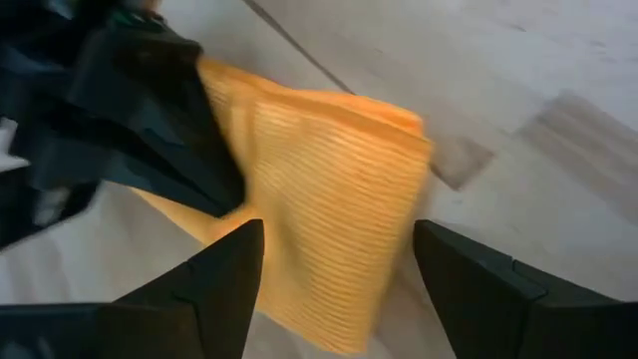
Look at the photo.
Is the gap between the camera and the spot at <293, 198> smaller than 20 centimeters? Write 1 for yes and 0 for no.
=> 1
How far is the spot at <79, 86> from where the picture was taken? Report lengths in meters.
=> Around 0.108 meters.
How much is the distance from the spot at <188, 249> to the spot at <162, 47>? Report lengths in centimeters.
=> It comes to 9.7 centimeters.
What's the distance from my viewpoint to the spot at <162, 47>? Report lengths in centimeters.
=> It's 12.1 centimeters away.
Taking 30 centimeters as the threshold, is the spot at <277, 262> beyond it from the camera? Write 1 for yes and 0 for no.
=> 0
